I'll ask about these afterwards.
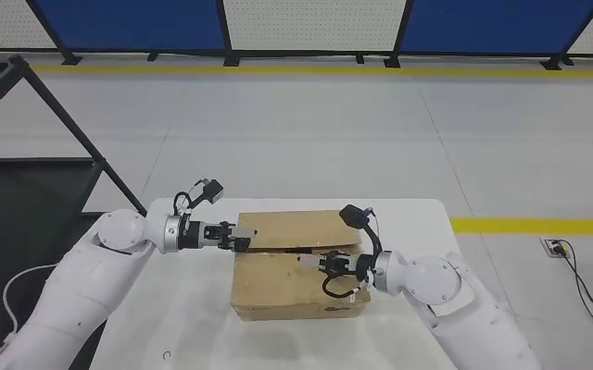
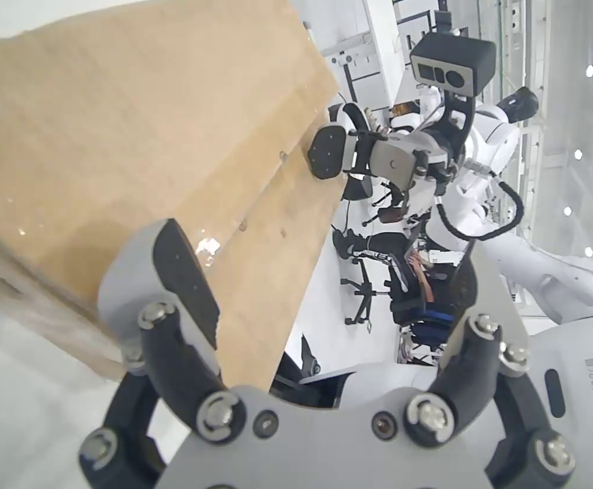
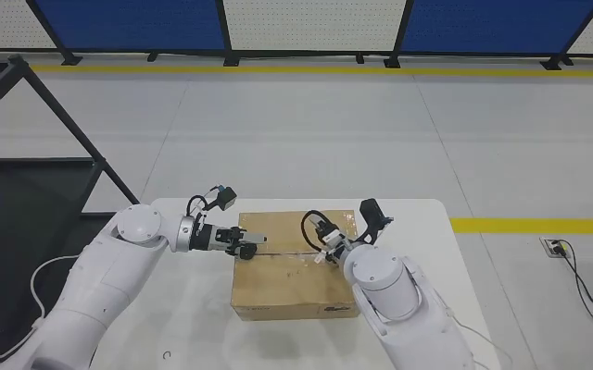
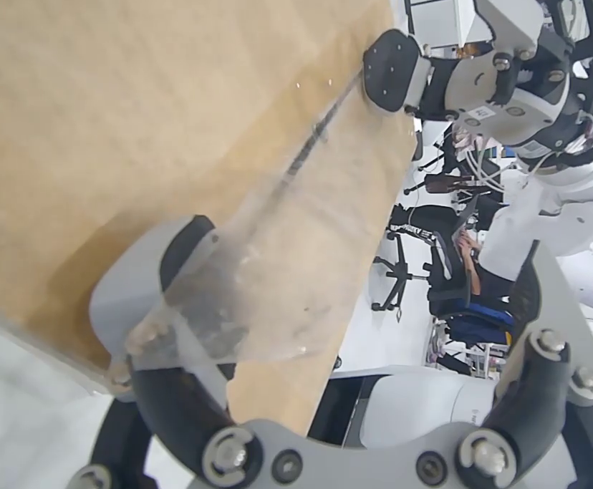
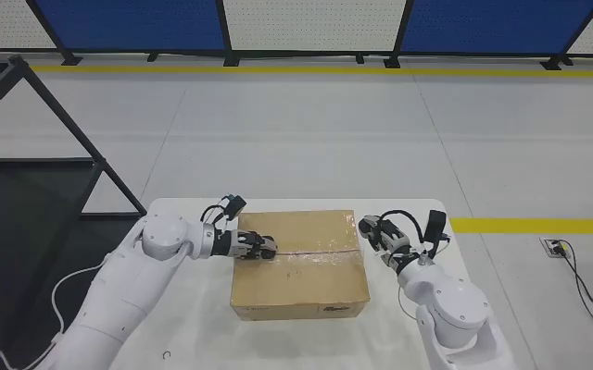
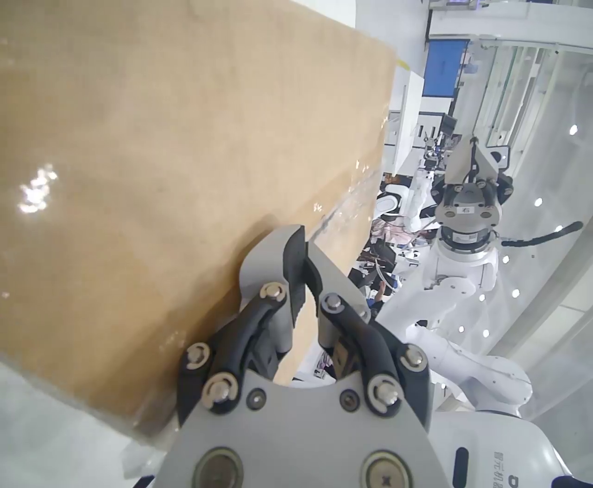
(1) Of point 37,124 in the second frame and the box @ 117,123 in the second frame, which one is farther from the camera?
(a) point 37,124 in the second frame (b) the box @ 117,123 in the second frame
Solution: (b) the box @ 117,123 in the second frame
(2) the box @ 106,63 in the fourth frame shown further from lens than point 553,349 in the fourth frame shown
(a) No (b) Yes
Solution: (b) Yes
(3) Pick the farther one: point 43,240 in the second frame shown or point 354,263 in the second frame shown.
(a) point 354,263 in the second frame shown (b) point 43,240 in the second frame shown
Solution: (a) point 354,263 in the second frame shown
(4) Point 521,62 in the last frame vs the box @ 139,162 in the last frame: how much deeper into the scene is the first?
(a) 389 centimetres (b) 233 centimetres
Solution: (a) 389 centimetres
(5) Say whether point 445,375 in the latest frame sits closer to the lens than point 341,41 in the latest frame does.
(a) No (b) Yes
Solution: (a) No
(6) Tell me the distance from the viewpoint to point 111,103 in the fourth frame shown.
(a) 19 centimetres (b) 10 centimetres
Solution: (b) 10 centimetres
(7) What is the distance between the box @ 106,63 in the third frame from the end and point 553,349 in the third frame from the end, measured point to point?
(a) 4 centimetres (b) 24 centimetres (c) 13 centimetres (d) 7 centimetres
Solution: (c) 13 centimetres
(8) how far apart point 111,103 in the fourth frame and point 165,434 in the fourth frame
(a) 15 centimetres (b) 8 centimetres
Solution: (b) 8 centimetres
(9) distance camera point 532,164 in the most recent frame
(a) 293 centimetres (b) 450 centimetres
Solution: (b) 450 centimetres
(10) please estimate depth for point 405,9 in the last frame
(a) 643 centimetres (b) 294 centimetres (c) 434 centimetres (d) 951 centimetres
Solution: (b) 294 centimetres
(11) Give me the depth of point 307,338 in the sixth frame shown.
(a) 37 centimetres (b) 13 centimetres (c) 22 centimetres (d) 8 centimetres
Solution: (c) 22 centimetres
